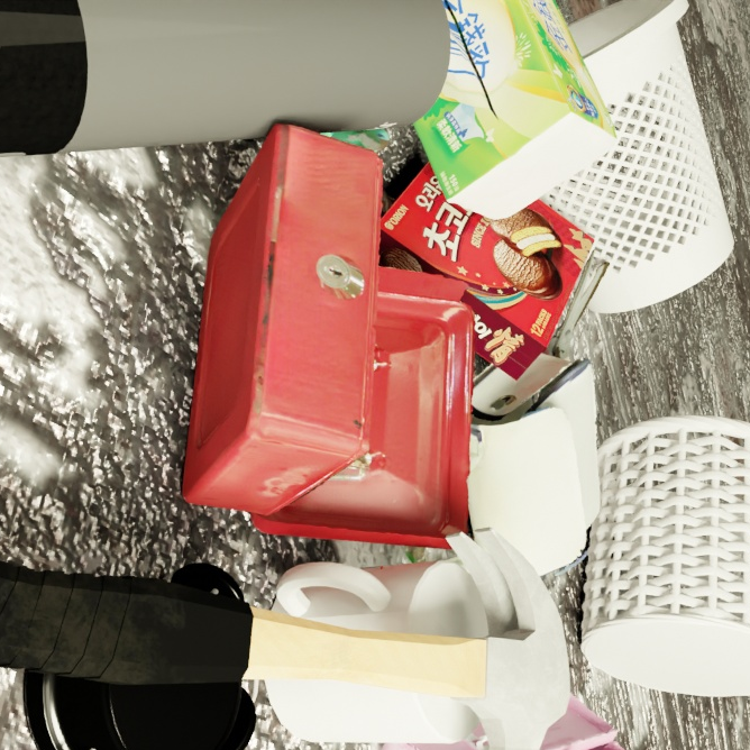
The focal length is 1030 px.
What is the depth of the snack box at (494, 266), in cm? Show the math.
Opposite edges: (386, 186), (562, 316)
Actual size ≈ 15.3 cm
Size in pixels = √((562 - 386)² + (316 - 186)²) = 219 px
Depth = focal length · actual size / size in pixels = 1030 · 15.3 / 219 = 72.0 cm
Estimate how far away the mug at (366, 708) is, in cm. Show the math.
Opposite edges: (274, 608), (484, 608)
Actual size ≈ 11.0 cm
Size in pixels = 484 - 274 = 210 px
Depth = focal length · actual size / size in pixels = 1030 · 11.0 / 210 = 54.0 cm
